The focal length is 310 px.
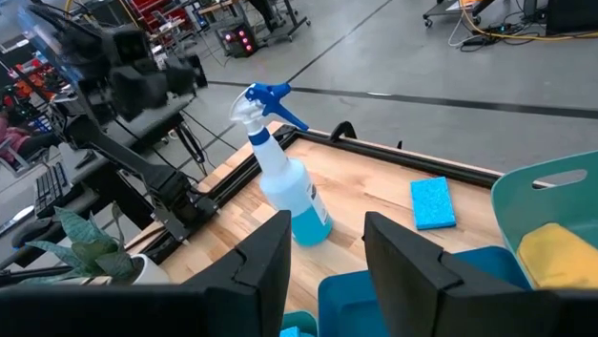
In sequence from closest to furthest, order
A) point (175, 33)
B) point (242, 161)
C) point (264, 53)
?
point (242, 161) < point (264, 53) < point (175, 33)

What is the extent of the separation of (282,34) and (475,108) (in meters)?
3.757

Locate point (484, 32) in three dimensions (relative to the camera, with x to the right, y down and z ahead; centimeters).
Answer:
(161.7, -118.3, 269.0)

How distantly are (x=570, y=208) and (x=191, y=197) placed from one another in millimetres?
741

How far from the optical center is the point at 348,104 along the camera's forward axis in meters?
2.754

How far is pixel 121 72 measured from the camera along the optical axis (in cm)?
40.6

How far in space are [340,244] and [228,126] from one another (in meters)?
3.041

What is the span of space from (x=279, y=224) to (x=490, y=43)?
3.196 metres

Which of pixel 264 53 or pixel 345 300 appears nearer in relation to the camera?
pixel 345 300

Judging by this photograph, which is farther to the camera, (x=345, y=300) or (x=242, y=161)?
(x=242, y=161)

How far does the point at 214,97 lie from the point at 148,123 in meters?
3.408

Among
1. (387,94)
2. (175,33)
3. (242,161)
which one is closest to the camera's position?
(242,161)

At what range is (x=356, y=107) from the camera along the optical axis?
2.681 m

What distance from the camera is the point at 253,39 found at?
532.2 centimetres

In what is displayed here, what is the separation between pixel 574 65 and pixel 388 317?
2.699 meters

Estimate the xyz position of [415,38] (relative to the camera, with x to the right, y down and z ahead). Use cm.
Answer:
(122.2, -136.3, 324.7)

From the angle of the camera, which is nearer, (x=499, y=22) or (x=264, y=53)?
(x=499, y=22)

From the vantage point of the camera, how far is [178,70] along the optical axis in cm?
43.2

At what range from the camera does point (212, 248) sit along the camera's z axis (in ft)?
2.297

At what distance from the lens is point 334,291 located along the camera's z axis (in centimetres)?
45.8

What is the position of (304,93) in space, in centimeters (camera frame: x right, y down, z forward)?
(6.1, -80.2, 331.4)

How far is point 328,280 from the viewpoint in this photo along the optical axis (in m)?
0.450

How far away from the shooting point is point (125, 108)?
0.420 metres
